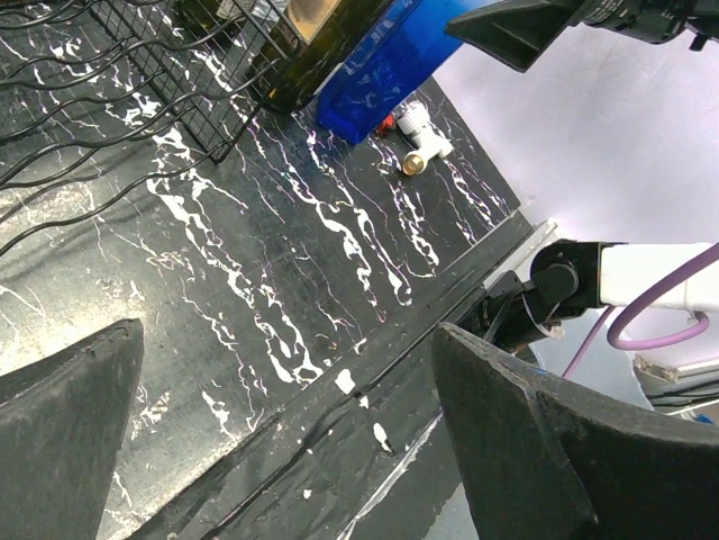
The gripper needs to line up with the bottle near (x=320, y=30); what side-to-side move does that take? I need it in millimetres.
right: 26

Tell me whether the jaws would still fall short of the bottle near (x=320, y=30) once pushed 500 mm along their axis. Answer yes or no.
No

